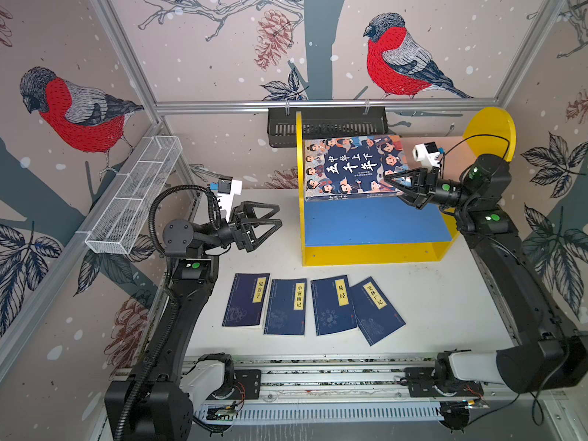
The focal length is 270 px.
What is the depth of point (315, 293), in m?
0.907
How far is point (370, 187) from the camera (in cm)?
59.6
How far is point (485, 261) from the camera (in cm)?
50.8
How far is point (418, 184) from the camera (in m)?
0.565
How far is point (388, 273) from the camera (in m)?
0.965
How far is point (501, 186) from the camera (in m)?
0.495
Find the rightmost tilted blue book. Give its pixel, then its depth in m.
(374, 313), 0.858 m
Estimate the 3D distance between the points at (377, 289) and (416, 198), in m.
0.444
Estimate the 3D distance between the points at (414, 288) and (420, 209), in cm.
41.3
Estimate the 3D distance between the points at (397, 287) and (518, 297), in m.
0.498
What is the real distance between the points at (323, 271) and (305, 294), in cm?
11.5
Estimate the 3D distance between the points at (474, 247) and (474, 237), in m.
0.020
